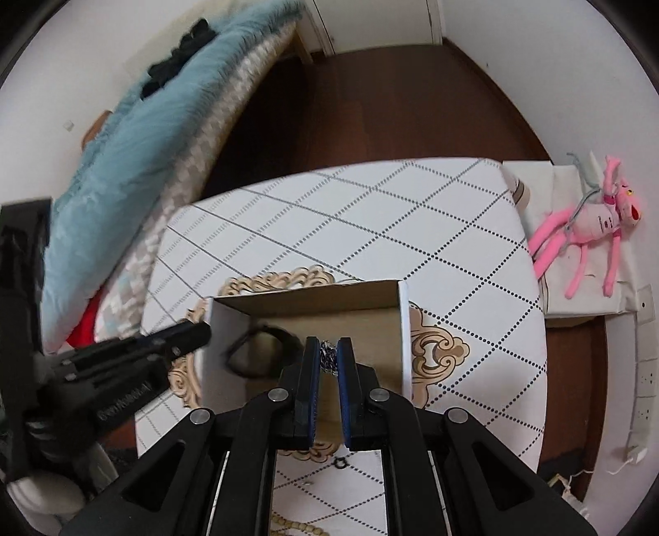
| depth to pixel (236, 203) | 36.2 cm |
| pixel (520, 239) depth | 22.0 cm |
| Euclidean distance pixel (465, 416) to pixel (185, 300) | 36.4 cm |
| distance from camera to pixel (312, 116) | 109.7 cm |
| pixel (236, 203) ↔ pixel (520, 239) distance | 38.9 cm |
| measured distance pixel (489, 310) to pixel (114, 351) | 31.8 cm |
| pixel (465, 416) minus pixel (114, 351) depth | -6.2 cm |
